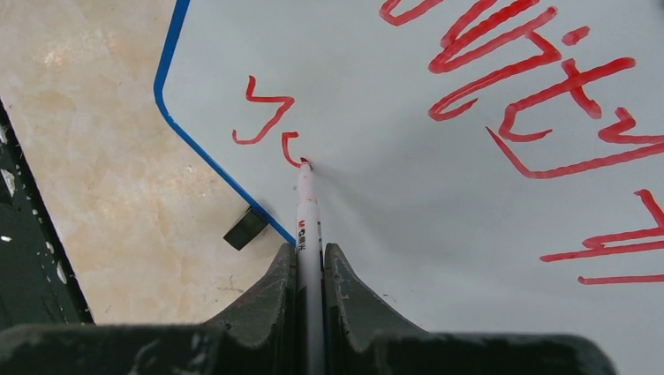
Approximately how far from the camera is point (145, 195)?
0.243m

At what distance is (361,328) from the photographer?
71 mm

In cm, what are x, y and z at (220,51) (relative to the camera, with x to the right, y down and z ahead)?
(-5.0, -6.0, 16.9)

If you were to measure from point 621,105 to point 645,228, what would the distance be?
45 mm

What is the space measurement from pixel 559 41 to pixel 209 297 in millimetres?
231

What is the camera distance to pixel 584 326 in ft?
0.523

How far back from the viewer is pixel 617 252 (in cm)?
13.4

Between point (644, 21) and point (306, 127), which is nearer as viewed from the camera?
point (644, 21)

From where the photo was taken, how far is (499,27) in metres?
0.113

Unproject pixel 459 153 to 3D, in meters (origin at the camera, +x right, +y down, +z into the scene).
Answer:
(0.047, -0.012, 0.142)

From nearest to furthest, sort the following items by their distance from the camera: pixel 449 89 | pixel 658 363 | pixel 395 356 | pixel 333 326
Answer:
pixel 395 356 < pixel 333 326 < pixel 449 89 < pixel 658 363

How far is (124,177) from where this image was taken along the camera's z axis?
24.1 cm

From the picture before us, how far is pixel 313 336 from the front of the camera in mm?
88

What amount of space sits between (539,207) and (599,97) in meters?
0.043

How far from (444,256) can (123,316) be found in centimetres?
20.7

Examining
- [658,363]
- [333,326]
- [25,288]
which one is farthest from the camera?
[25,288]

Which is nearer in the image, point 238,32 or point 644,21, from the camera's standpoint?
point 644,21

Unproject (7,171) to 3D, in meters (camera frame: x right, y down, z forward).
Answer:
(-0.203, -0.010, 0.232)

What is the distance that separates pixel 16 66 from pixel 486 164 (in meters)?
0.276

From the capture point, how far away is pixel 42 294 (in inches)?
9.28

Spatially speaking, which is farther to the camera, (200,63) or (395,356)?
(200,63)

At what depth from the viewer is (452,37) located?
0.121 m

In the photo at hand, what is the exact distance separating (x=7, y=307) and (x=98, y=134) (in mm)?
124
